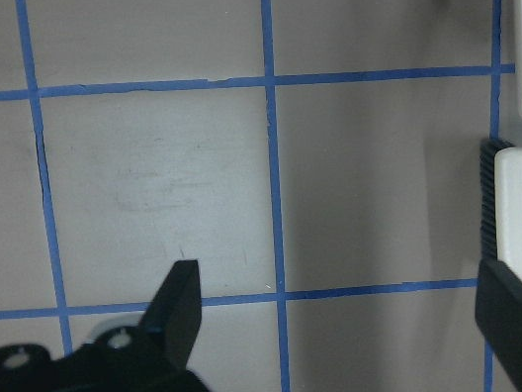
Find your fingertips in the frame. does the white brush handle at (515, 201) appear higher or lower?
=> higher
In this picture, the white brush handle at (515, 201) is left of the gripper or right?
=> right
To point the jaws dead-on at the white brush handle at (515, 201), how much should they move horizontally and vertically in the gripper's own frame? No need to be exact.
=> right 0.19 metres; down 0.06 metres
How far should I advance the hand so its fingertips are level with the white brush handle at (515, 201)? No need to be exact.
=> 0.29 metres
